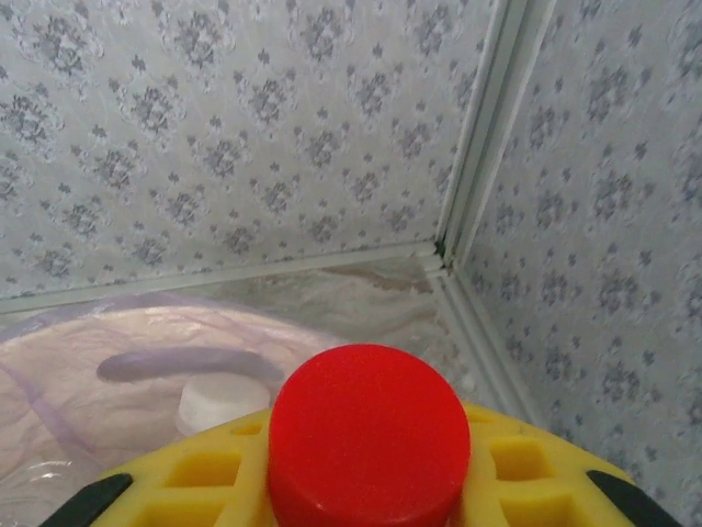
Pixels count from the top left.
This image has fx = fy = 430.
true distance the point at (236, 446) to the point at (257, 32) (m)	0.419
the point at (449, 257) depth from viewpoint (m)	0.656
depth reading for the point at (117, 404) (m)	0.219
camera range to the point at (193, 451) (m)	0.068
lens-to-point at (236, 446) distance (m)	0.069
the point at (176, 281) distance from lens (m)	0.585
